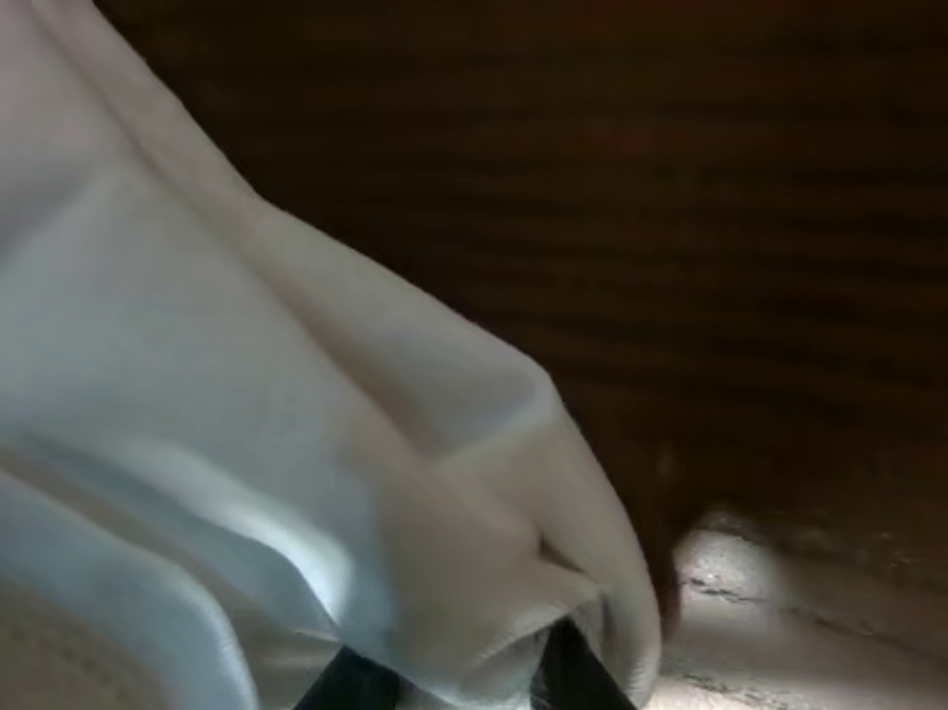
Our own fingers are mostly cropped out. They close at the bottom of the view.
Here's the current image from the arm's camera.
<question>How much should the end effector move right or left, up or down, and forward or back to get to the white cloth at 147,460 (centimetres)?</question>
<answer>4.2 cm left, 2.4 cm up and 1.4 cm forward, relative to the hand.</answer>
